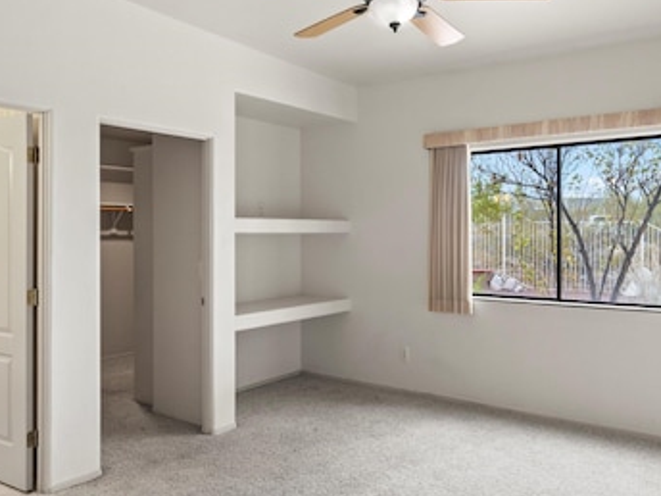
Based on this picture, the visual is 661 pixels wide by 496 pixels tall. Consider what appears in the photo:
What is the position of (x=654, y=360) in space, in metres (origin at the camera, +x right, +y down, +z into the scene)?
(2.19, 0.76, 3.75)

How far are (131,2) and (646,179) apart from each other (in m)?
3.51

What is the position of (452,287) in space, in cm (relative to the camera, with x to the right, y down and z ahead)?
(101, 32, 473)

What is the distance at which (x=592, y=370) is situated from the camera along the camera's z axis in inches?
159

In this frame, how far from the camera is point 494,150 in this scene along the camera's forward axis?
4.62 meters

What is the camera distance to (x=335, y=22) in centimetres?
295

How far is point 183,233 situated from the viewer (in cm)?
455

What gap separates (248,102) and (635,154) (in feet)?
9.59

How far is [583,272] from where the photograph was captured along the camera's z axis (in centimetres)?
413

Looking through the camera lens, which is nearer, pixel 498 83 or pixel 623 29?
pixel 623 29

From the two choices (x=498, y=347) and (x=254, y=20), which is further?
(x=498, y=347)

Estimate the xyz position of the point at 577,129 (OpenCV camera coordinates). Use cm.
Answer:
(177, -85, 398)

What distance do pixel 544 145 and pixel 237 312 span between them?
8.93 feet

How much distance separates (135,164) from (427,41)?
264 cm

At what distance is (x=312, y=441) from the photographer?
404 cm

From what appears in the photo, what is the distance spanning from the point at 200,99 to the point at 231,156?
1.51 feet

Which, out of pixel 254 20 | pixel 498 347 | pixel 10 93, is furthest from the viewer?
pixel 498 347

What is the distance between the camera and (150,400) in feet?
16.4

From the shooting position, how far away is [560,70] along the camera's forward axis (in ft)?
13.5

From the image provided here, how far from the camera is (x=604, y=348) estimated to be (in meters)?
3.98

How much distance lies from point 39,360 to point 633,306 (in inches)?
145

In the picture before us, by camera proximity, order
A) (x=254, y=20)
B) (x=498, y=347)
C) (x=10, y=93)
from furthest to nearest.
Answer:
(x=498, y=347) → (x=254, y=20) → (x=10, y=93)

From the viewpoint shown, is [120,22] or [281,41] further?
[281,41]
